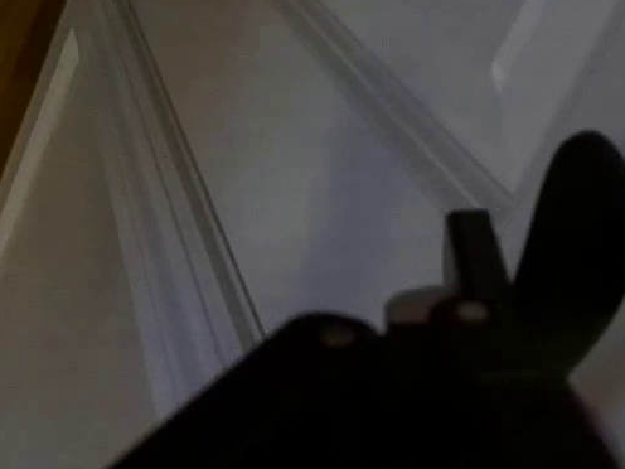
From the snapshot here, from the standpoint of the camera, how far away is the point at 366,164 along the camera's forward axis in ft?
1.176

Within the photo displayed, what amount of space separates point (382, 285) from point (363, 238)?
27 millimetres

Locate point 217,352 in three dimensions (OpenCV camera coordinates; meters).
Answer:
(-0.042, 0.052, 0.422)

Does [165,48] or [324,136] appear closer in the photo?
[324,136]

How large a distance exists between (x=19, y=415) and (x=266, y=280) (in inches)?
16.83

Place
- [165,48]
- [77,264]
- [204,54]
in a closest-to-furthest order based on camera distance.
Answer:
[204,54]
[165,48]
[77,264]

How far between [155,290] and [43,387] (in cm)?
25.6

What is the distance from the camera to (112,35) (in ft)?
2.594

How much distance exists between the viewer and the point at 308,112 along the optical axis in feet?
1.379

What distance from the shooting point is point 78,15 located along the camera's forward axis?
947mm

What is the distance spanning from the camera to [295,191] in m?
0.410

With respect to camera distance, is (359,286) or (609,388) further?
(359,286)

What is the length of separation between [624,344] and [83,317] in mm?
504

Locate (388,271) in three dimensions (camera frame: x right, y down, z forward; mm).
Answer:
(27, 13, 323)

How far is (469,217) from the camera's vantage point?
161mm

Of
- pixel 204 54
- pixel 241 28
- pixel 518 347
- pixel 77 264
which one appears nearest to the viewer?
pixel 518 347

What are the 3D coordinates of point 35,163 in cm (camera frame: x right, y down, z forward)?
(-28.4, -7.5, 99.2)

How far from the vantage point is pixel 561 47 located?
0.867 feet

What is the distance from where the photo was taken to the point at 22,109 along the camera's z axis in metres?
1.080

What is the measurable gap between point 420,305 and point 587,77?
14.0 cm

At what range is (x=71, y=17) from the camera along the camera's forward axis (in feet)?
3.190

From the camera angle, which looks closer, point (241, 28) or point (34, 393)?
point (241, 28)

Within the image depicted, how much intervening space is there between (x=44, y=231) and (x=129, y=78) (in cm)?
23.2
